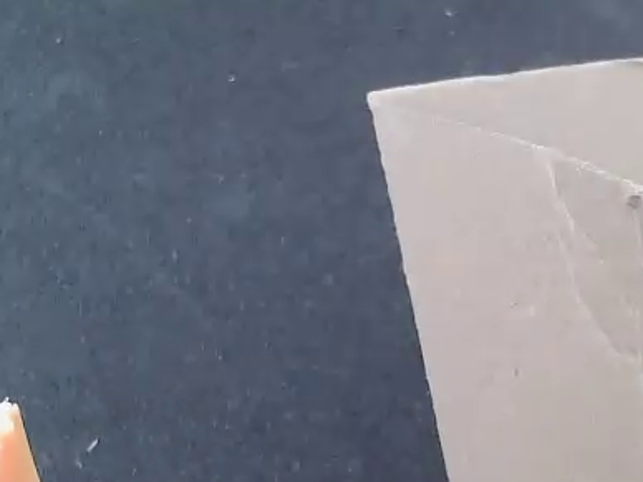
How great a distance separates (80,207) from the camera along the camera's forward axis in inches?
12.24

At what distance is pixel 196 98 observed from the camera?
0.343 m

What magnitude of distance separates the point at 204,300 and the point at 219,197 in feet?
0.133

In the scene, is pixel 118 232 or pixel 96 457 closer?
pixel 96 457

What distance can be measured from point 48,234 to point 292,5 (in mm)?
145

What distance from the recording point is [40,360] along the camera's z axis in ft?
0.925

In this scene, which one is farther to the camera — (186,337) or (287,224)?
(287,224)

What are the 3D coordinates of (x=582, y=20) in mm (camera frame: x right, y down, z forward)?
(123, -107, 413)

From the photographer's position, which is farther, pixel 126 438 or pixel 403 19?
pixel 403 19

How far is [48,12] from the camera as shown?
1.142 ft

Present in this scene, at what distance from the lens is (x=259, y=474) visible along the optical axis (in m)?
0.281

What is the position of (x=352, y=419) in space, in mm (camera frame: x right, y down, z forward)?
(10, 59, 296)

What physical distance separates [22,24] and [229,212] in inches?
4.79

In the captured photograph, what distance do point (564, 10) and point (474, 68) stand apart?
7.0 cm

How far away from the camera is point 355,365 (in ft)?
1.002

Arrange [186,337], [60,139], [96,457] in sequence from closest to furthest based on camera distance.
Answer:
[96,457] → [186,337] → [60,139]

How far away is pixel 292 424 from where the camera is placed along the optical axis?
0.954 feet

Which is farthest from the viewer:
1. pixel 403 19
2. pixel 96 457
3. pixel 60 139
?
pixel 403 19

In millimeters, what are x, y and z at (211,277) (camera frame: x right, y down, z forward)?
(-38, 12, 309)

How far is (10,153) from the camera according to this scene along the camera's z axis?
31.5 cm

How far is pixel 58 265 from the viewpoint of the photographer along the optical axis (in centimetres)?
29.9

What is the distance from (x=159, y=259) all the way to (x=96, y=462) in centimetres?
7.4

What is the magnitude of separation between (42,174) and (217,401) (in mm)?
104
